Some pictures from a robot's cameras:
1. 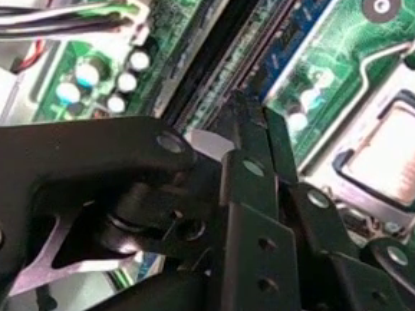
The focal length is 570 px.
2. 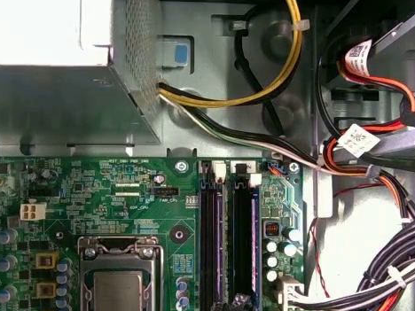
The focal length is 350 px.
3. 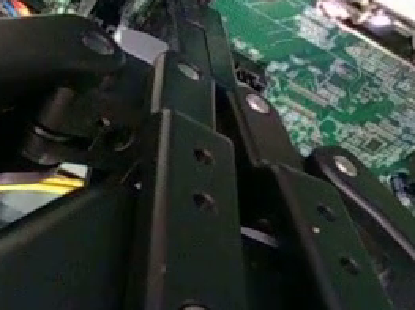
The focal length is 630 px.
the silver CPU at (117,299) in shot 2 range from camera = 21 cm
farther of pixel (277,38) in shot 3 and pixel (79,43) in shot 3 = Pixel (277,38) in shot 3
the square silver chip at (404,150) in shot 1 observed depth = 20 cm
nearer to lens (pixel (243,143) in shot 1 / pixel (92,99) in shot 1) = Pixel (243,143) in shot 1
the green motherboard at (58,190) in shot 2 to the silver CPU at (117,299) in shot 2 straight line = 8 cm
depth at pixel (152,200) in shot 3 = 8 cm
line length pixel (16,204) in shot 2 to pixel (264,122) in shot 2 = 17 cm
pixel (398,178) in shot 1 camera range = 20 cm
